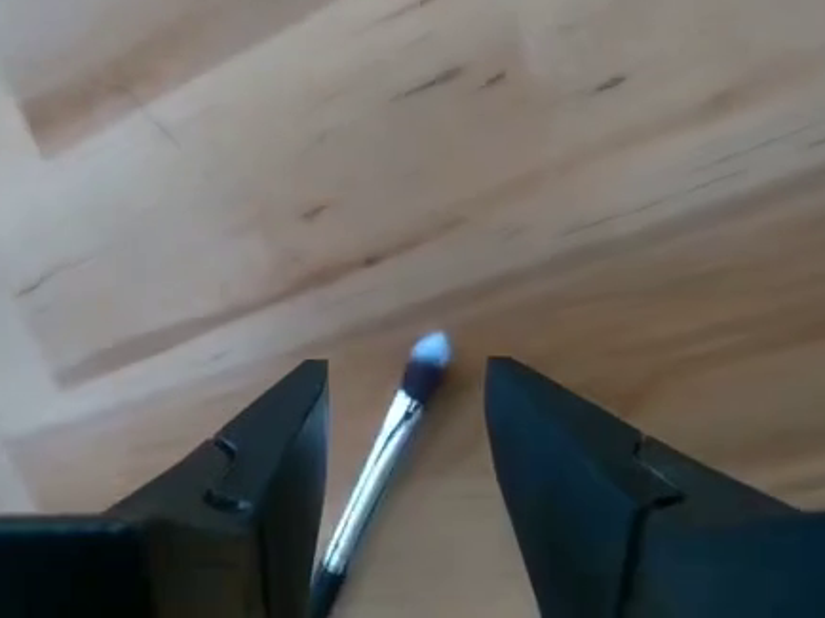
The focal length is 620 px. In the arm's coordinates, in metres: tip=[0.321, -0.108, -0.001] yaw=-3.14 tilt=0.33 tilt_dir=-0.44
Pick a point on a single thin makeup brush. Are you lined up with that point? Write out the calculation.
Single thin makeup brush: at (390, 432)
Where the gripper would land: (424, 361)
Gap right in the picture: about -0.006 m
Gap up in the picture: about -0.015 m
Picture right, in the arm's axes = (cos(yaw), sin(yaw)) = (cos(-3.14), sin(-3.14)) = (-1.000, -0.002)
Picture up, in the arm's axes = (-sin(yaw), cos(yaw)) = (0.002, -1.000)
Move = gap right * picture right + gap up * picture up = -0.006 * (-1.000, -0.002) + (-0.015) * (0.002, -1.000) = (0.006, 0.015) m
Goal = tip + move = (0.321, -0.108) + (0.006, 0.015) = (0.327, -0.093) m
Distance to move = sqrt(0.006^2 + 0.015^2) = 0.016 m
Lined up (within 0.02 m)? 0.016 < 0.02, so yes
